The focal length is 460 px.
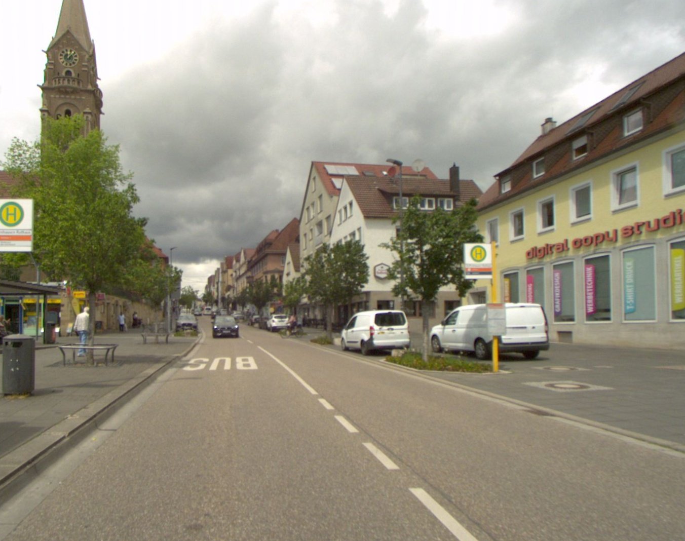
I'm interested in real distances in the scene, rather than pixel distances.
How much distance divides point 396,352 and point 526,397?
6.65 m

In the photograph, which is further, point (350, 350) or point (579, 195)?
point (579, 195)

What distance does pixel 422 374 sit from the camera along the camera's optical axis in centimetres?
1294

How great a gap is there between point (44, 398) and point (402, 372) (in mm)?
9395

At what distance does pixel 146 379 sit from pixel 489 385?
7.95m

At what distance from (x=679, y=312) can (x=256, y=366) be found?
14459 mm

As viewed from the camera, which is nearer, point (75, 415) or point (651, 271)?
point (75, 415)

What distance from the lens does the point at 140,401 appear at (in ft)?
27.2

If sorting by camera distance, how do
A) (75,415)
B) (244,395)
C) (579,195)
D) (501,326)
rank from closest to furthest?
(75,415)
(244,395)
(501,326)
(579,195)

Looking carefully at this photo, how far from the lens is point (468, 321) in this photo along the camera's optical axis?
16.8m

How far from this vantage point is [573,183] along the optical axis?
23185 millimetres

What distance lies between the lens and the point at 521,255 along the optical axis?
85.7ft

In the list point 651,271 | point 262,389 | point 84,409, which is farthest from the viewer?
point 651,271

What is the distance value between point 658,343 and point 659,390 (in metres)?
9.57

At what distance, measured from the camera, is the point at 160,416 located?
7191 mm

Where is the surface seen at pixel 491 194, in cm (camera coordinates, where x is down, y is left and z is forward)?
(-437, -840, 3136)

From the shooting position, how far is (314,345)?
2447 centimetres

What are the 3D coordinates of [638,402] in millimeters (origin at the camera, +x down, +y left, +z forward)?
(2408, -5015, 9316)

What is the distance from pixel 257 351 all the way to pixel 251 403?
11220 millimetres

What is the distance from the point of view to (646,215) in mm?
19730

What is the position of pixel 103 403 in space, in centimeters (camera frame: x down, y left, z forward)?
(229, 417, 714)

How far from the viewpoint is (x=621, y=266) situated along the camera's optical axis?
809 inches

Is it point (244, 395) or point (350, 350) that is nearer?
point (244, 395)
